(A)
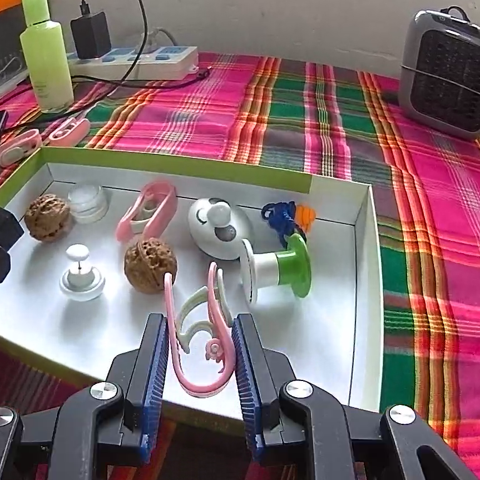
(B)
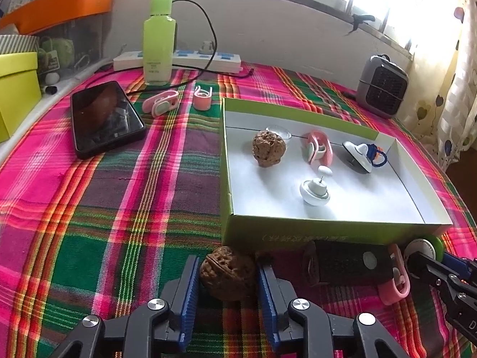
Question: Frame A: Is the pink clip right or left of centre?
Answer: left

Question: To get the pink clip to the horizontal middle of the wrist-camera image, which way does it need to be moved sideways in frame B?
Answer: right

